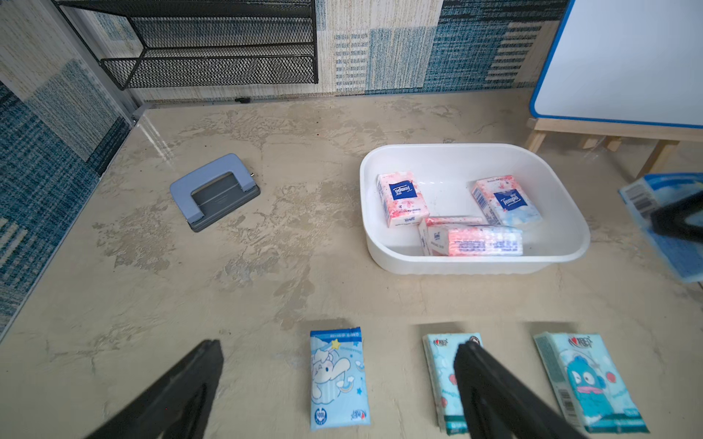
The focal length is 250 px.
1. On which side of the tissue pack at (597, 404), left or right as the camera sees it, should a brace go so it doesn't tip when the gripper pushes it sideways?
right
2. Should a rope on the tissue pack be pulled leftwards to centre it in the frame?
yes
